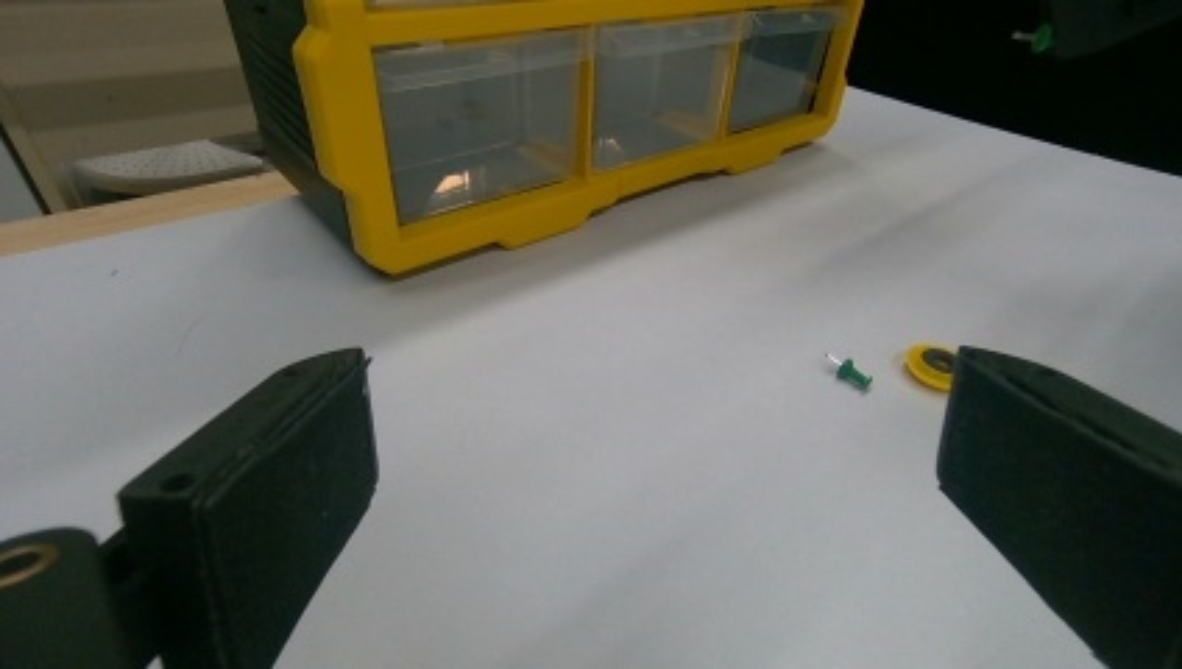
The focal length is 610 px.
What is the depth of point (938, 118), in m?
0.570
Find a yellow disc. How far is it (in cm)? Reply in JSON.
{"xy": [929, 358], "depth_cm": 26.5}
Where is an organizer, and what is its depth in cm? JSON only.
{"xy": [469, 118], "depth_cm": 29.1}
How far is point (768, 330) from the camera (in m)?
0.286
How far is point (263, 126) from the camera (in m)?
0.342
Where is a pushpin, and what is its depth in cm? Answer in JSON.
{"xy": [848, 372], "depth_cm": 25.7}
